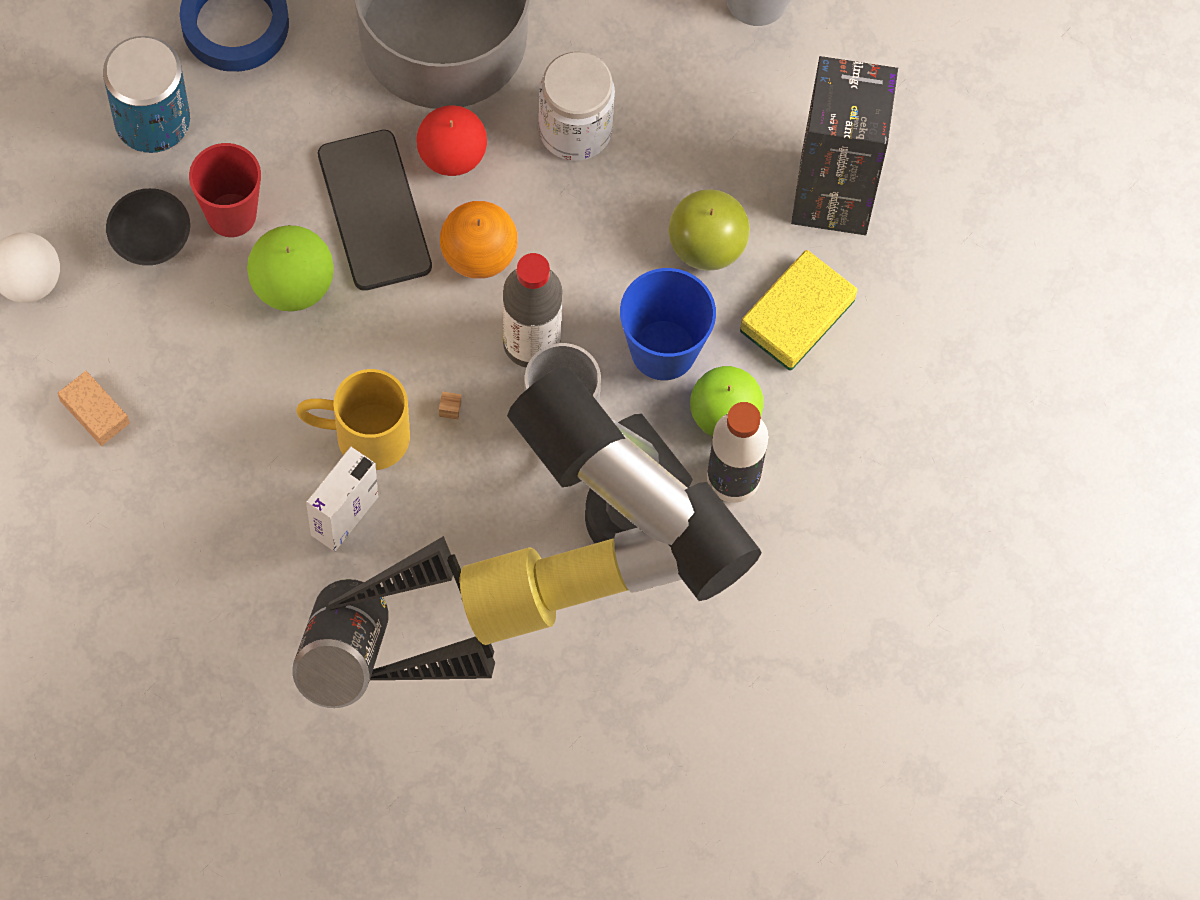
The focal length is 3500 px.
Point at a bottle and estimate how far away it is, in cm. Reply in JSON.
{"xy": [531, 309], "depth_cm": 320.8}
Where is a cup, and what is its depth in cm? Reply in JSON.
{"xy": [227, 187], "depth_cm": 337.0}
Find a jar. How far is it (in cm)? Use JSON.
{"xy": [576, 106], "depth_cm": 331.4}
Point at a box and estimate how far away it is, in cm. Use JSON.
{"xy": [844, 145], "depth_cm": 321.5}
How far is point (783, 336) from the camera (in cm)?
331.7
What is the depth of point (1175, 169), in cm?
342.2
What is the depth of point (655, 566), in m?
2.930
